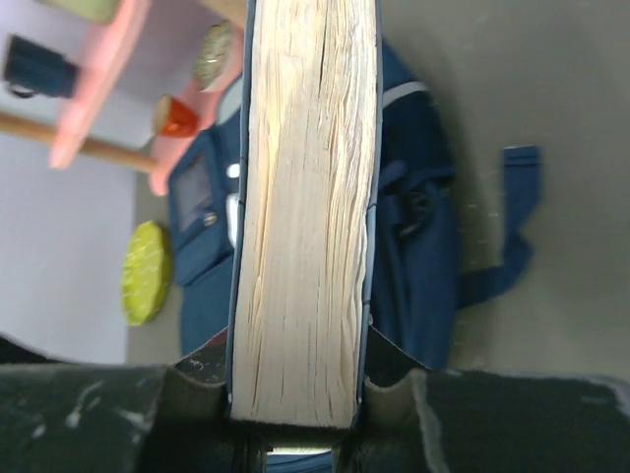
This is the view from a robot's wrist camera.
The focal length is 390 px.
Please tell me the depth of the point at (125,220) as seen from the camera. Tell me briefly. -> About 0.890 m.
Quick one: depth of the point at (182,128)? Tell me briefly. -> Close to 0.587 m.
The point at (162,73) to the point at (580,150), how far? Tell me briefly. -> About 0.718 m.
